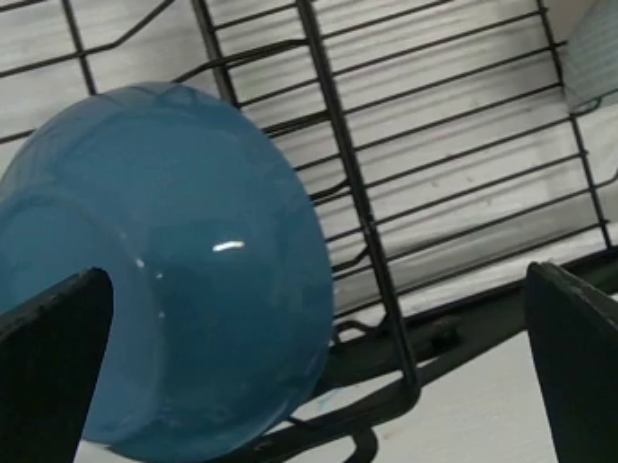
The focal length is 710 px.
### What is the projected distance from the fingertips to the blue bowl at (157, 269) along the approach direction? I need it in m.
0.013 metres.

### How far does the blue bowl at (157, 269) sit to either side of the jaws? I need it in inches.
1.6 inches left.

